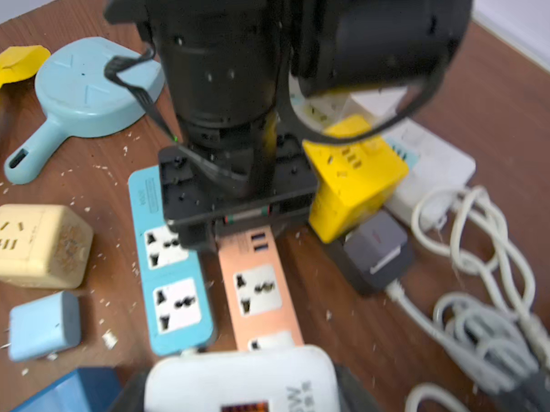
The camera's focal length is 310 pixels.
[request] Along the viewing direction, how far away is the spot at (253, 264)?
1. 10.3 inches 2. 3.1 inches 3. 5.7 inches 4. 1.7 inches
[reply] 1
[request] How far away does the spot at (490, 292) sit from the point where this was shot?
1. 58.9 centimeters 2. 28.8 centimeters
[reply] 2
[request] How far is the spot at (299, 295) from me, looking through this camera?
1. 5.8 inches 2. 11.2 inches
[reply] 2
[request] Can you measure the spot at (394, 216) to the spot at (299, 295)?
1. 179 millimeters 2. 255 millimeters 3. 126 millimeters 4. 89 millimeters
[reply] 3
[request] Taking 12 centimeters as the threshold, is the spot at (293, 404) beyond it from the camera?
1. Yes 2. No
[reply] 2
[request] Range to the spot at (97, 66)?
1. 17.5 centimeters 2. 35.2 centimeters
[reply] 2
